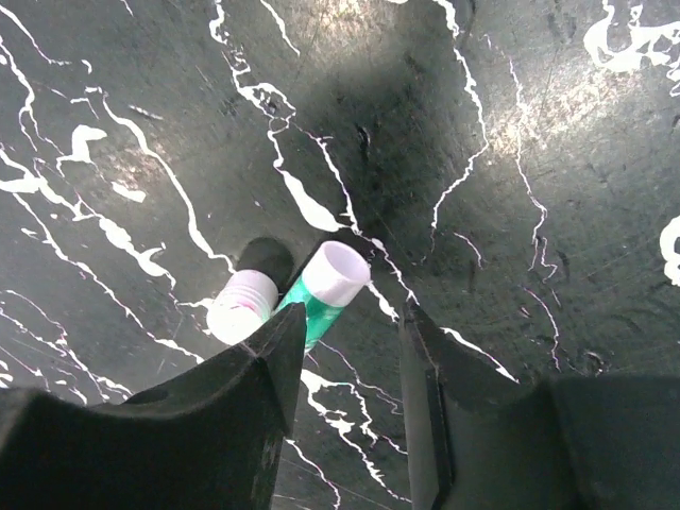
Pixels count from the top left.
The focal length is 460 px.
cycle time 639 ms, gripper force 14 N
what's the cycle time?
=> 639 ms
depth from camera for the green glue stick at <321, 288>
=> 151 millimetres
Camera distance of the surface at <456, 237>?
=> 156 millimetres
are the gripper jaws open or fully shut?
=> The jaws are open, with a clear gap between the two fingers.
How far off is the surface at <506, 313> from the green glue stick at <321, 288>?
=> 71 millimetres
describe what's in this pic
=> Two black gripper fingers are over a black surface with white marble-like veins, next to a green tube with a whitish cap and a pale, ridged, round-topped object.
